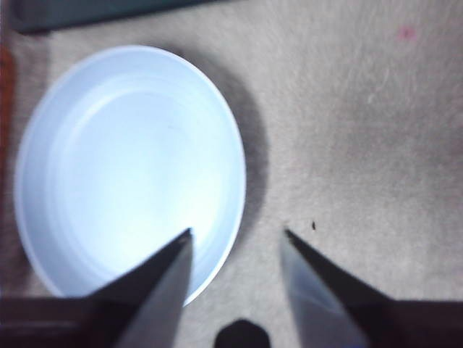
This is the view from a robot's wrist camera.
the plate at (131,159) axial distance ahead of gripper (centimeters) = 14.7
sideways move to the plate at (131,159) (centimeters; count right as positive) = -8.7
